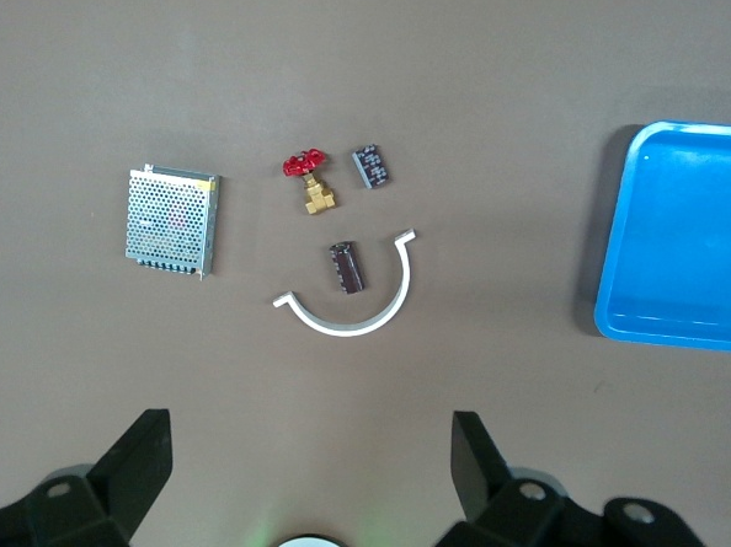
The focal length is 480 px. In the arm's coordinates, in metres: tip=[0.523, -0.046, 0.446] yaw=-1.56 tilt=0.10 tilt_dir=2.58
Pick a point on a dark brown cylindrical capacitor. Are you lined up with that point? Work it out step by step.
Dark brown cylindrical capacitor: at (343, 255)
Where the gripper would land: (351, 247)
Gap right in the picture ≈ -0.009 m
Gap up in the picture ≈ -0.009 m
Picture right, in the arm's axes = (cos(yaw), sin(yaw)) = (cos(-1.56), sin(-1.56)) = (0.011, -1.000)
Picture up, in the arm's axes = (-sin(yaw), cos(yaw)) = (1.000, 0.011)
Move = gap right · picture right + gap up · picture up = -0.009 · (0.011, -1.000) + (-0.009) · (1.000, 0.011) = (-0.009, 0.009) m
New position = tip + move = (0.523, -0.046) + (-0.009, 0.009) = (0.514, -0.037) m
Length of the move = √((-0.009)² + 0.009²) = 0.013 m
Lined up (within 0.02 m)? 0.013 < 0.02, so yes
